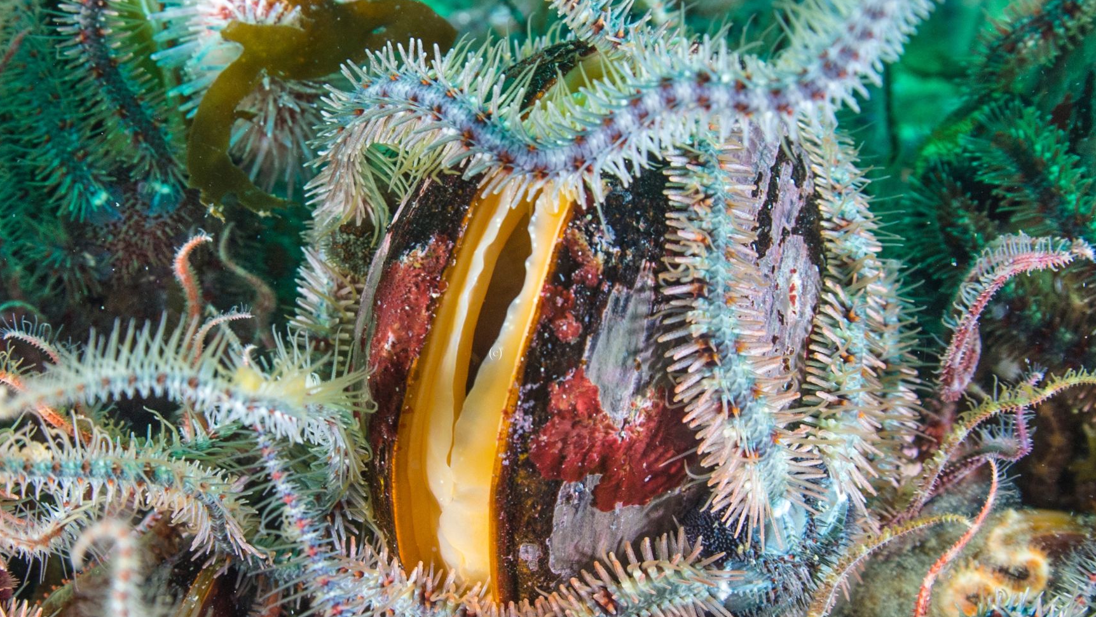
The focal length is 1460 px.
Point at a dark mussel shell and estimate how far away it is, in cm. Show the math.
Pixel: (557, 368)
Edge pixels: (380, 521), (795, 155)
Apparent size = √((795 - 380)² + (521 - 155)²) = 553 px
Physical size ≈ 6.0 cm
Depth = focal length · physical size / apparent size = 1460 · 6.0 / 553 = 15.8 cm
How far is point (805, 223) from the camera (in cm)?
16.1
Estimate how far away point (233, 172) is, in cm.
18.9
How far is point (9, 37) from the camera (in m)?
0.195
